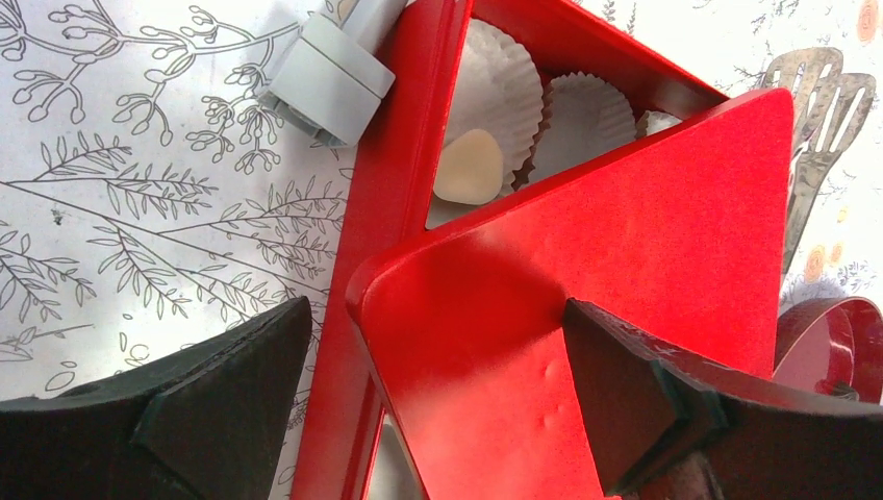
Compared with the fingertips, the red box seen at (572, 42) sits off to the side by 5.4 centimeters right.
The along-axis distance from the fingertips to the red box works out to 9.9 centimeters.
